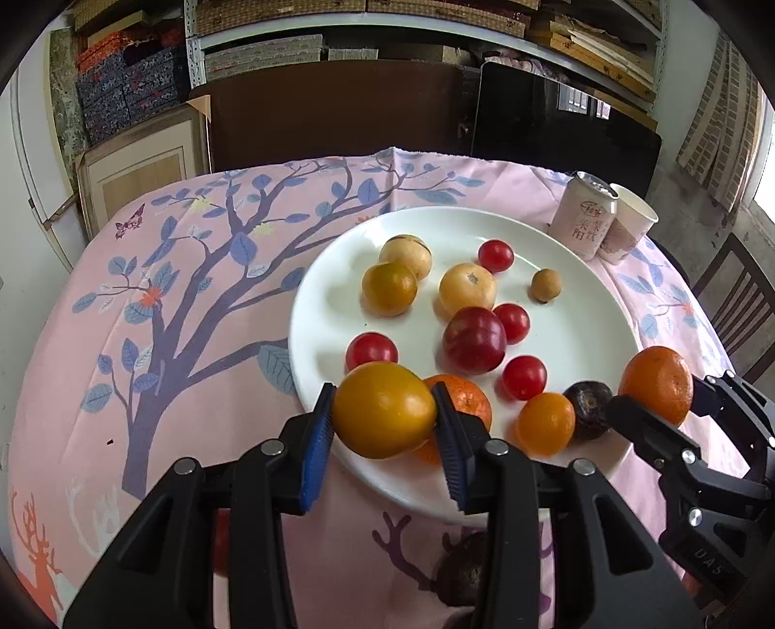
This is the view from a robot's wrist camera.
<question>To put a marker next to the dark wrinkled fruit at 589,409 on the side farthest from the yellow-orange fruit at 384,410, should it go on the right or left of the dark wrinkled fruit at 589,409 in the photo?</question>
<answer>Right</answer>
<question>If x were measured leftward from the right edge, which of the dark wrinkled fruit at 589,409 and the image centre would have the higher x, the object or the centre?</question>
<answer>The centre</answer>
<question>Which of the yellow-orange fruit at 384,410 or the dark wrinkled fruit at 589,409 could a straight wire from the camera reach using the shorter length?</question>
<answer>The yellow-orange fruit</answer>
